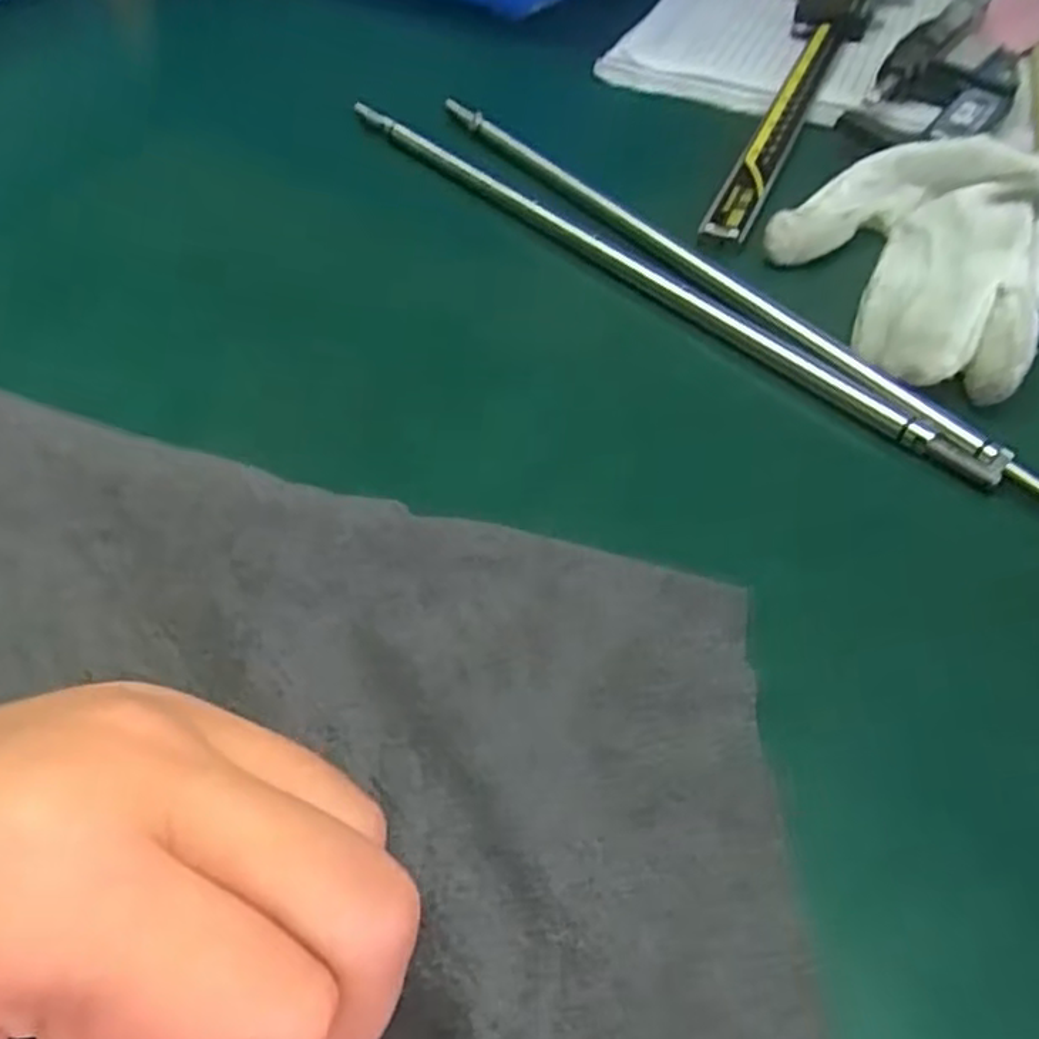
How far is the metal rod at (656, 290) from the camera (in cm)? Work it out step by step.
Edge pixels: (352, 108), (1000, 484)
Physical span: about 24.8 cm
Span in the image = sqrt((1000 - 352)^2 + (484 - 108)^2) = 749 px
Focal length: about 910 px
Depth = focal length * physical span / span in the image = 910 * 24.8 / 749 = 30.1 cm
